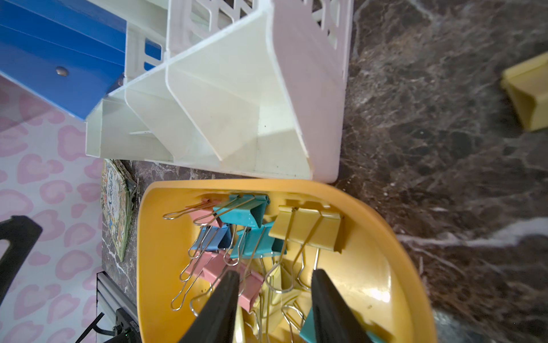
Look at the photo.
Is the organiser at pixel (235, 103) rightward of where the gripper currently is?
Nope

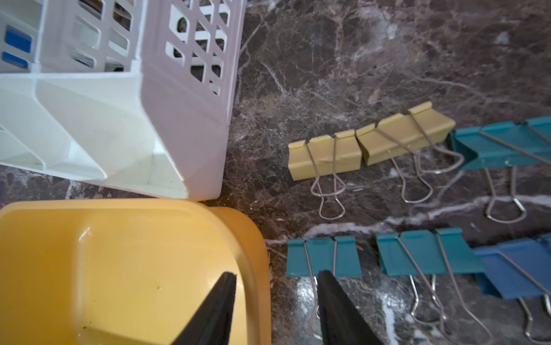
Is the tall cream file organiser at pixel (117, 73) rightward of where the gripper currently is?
Nope

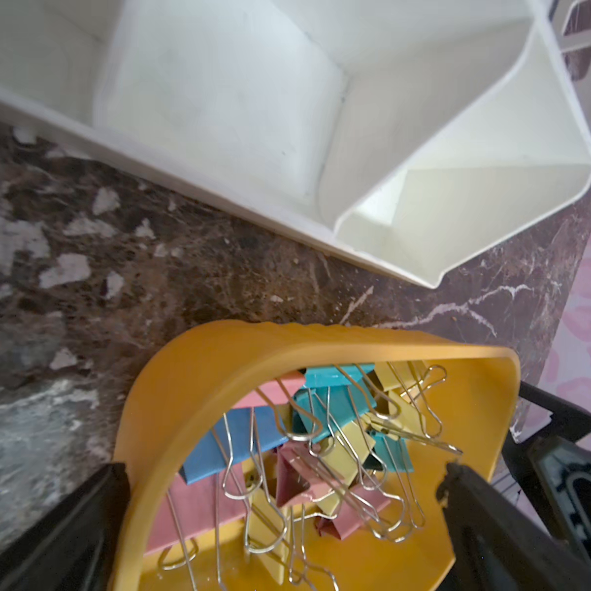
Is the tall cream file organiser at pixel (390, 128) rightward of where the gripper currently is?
Yep

